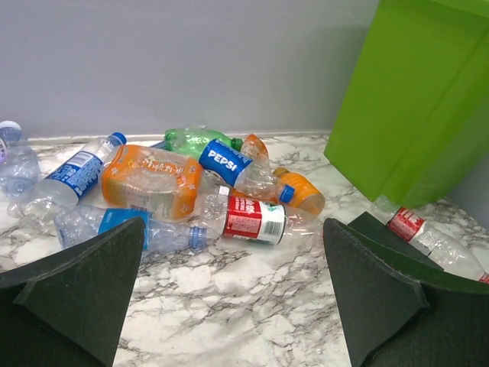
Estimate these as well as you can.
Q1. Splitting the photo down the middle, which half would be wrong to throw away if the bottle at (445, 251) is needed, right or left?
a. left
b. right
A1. b

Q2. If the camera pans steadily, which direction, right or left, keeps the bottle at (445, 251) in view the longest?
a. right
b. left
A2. a

